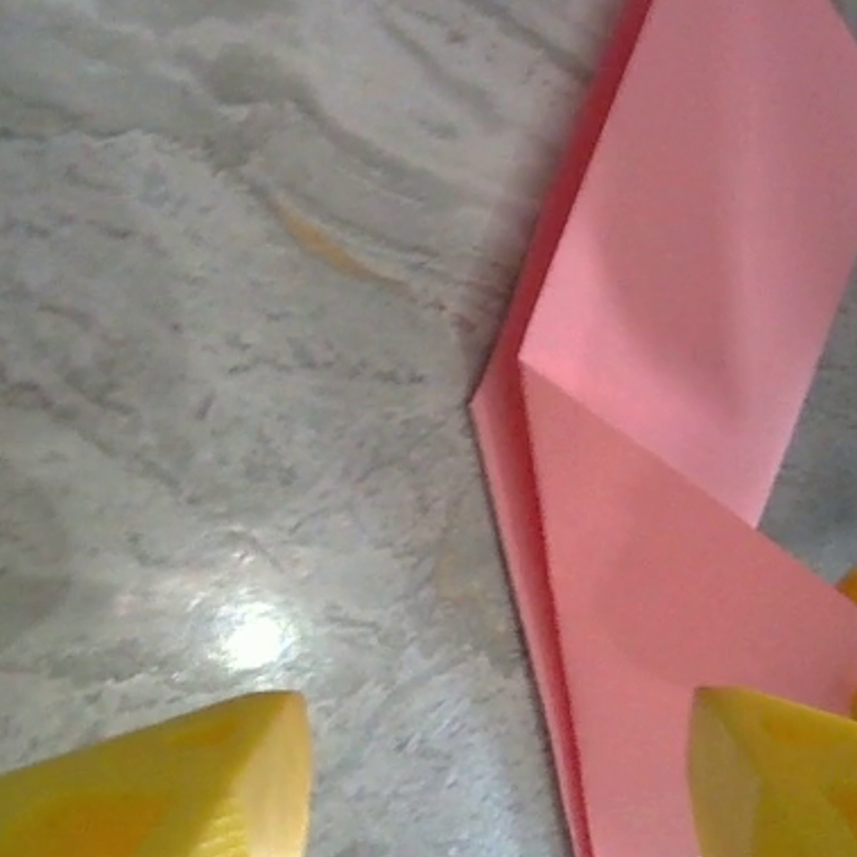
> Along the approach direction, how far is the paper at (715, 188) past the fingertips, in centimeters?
9.4 centimeters
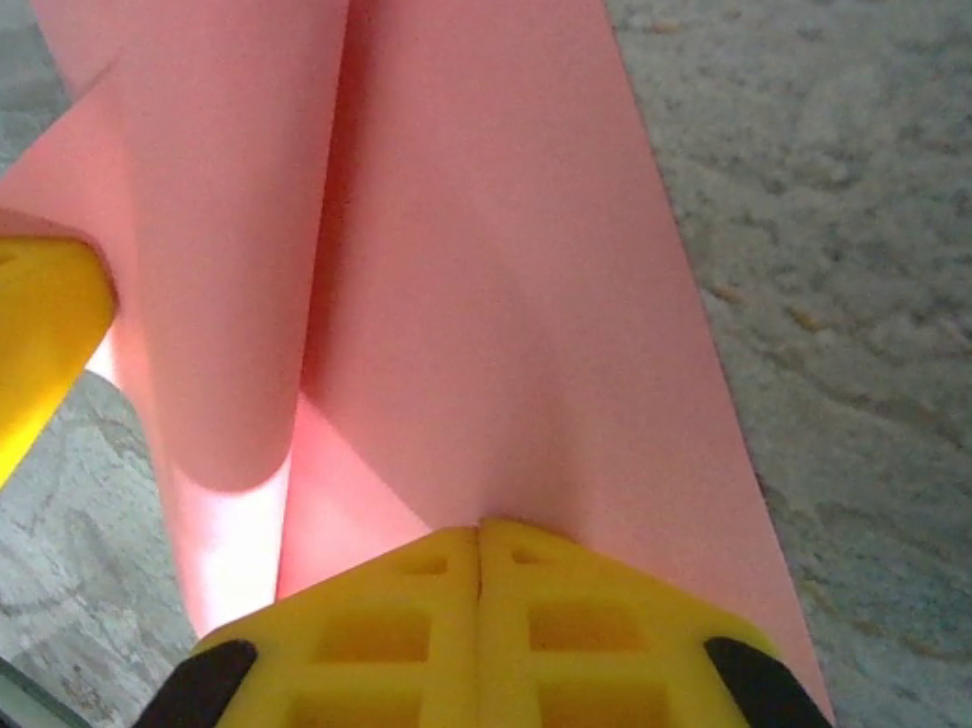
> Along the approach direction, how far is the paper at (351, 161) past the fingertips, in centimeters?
1.7 centimeters
